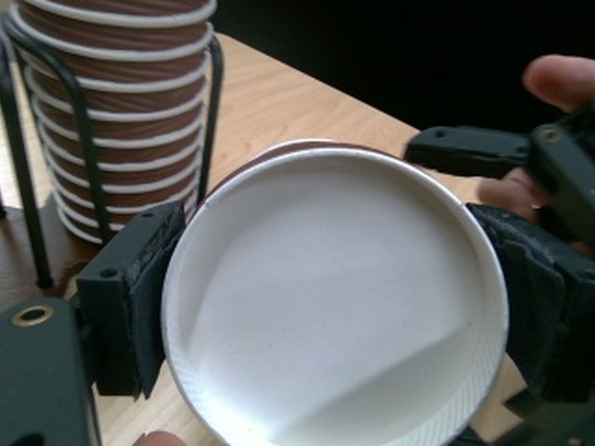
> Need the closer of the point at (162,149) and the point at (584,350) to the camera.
In the depth comparison of the point at (162,149) and the point at (584,350), the closer one is the point at (584,350).
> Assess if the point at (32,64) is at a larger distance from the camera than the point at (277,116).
no
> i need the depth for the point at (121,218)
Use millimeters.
From the lens, the point at (121,218) is about 222 mm away.
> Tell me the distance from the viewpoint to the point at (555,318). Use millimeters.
The distance between the camera and the point at (555,318) comes out to 75 mm.
